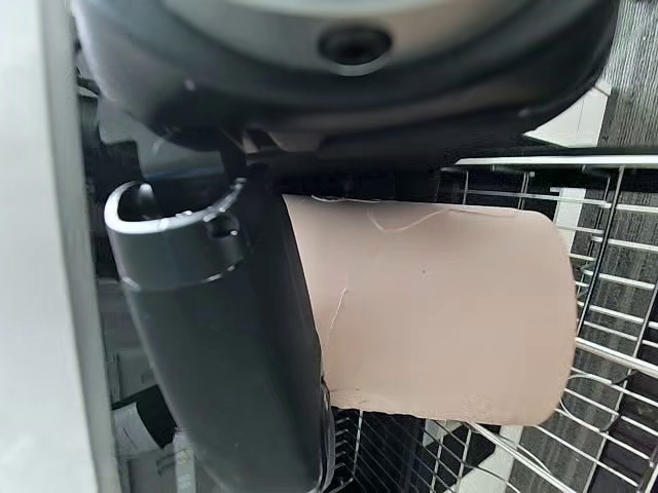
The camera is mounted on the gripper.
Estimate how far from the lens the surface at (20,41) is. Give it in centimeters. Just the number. 11.9
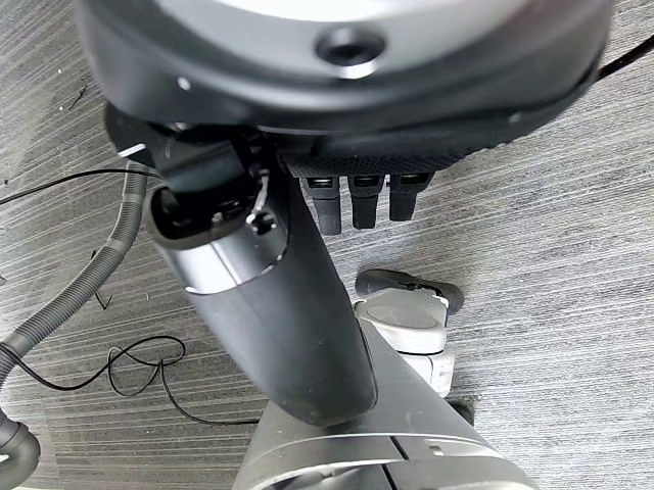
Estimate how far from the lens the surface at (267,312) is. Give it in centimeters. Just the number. 6.7
